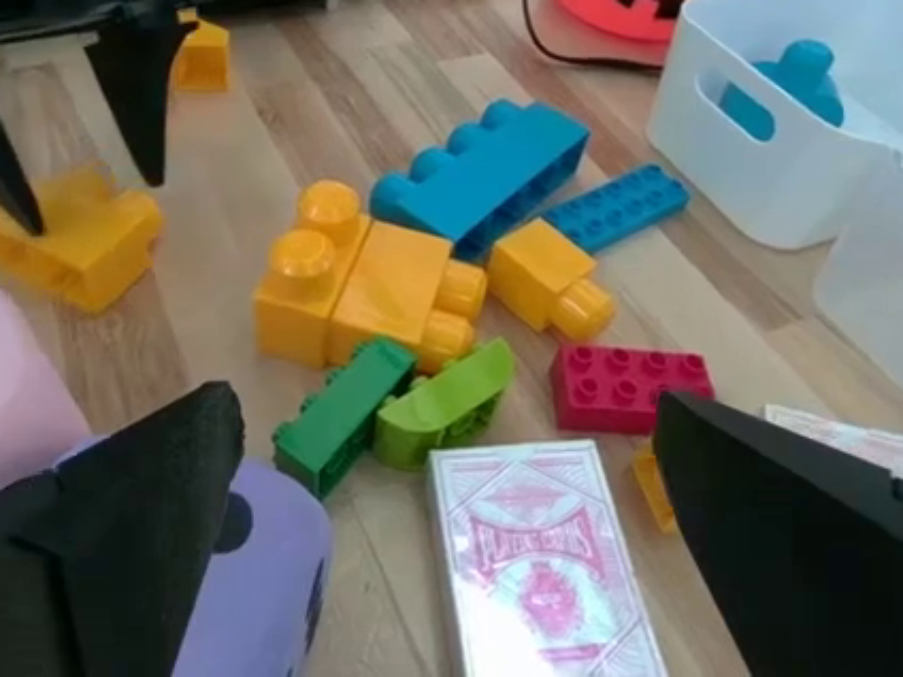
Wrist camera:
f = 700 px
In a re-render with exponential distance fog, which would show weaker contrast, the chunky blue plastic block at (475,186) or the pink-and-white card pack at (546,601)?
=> the chunky blue plastic block
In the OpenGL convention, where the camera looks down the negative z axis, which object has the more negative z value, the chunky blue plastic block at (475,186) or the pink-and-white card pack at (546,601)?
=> the chunky blue plastic block
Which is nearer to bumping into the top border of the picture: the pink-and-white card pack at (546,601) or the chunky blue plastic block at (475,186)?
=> the chunky blue plastic block
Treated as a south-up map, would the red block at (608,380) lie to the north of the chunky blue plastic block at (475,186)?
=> yes
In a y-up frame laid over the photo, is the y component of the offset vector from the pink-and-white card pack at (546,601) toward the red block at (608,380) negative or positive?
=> positive
